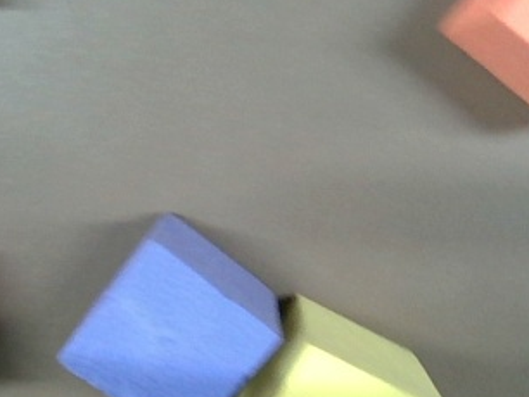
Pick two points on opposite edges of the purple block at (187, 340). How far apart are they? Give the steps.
Actual size ≈ 6.0 cm
Edge pixels: (110, 283), (245, 383)
Size in pixels = √((245 − 110)² + (383 − 283)²) = 168 px
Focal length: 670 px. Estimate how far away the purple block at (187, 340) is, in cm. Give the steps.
Depth = focal length × actual size / size in pixels = 670 × 6.0 / 168 = 23.9 cm
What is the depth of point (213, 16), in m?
0.270
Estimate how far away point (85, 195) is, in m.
0.289
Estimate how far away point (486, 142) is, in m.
0.277
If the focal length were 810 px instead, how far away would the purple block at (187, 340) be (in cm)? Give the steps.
Depth = focal length × actual size / size in pixels = 810 × 6.0 / 168 = 28.9 cm
